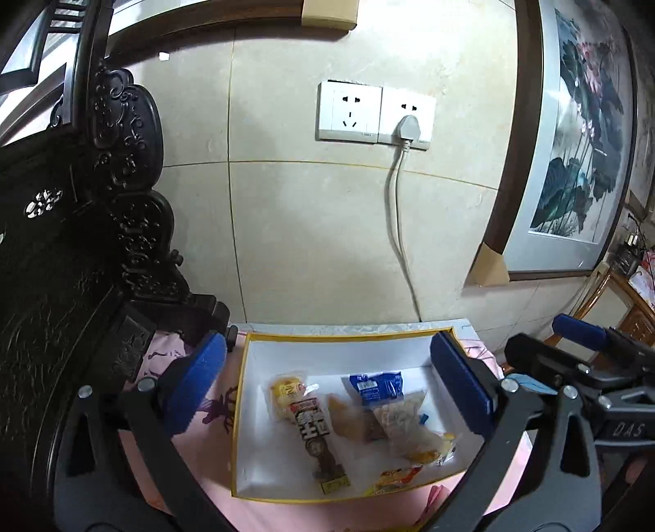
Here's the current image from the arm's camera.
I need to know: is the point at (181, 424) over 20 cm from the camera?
no
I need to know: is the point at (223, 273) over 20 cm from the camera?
yes
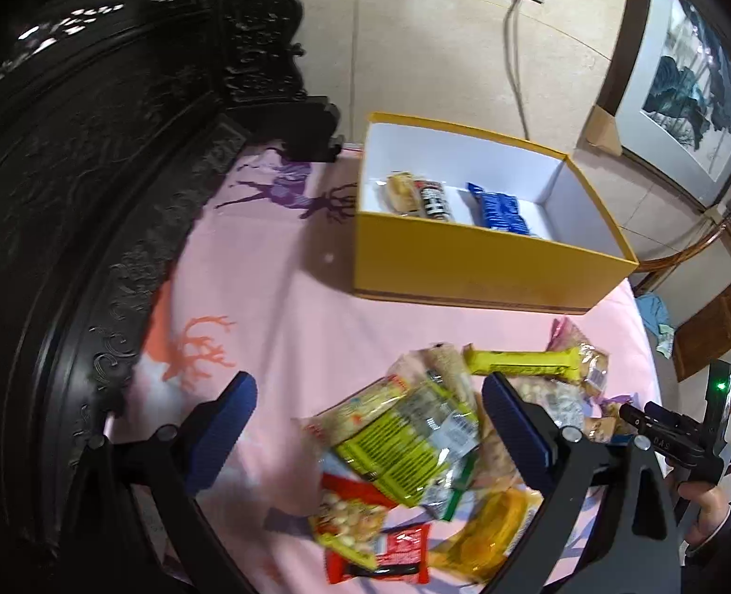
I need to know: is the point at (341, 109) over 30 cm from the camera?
yes
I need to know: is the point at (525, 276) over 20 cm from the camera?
yes
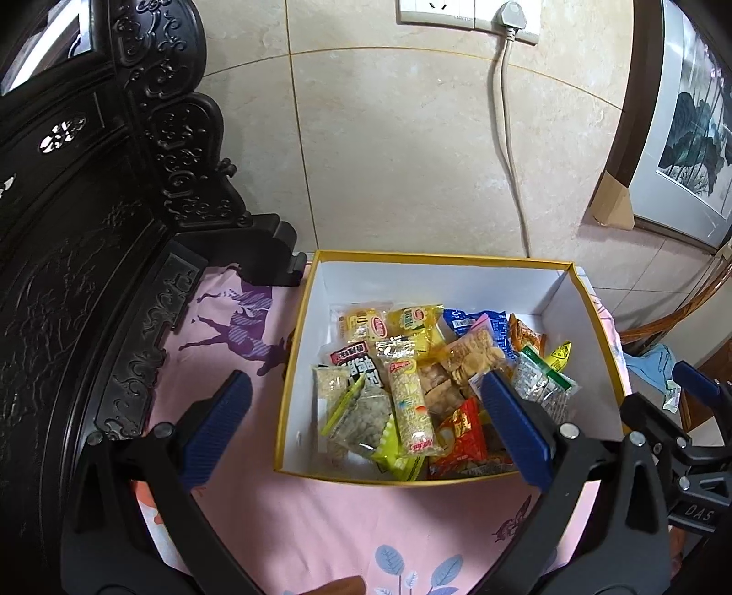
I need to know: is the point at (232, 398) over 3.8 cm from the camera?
yes
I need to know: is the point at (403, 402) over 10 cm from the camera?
yes
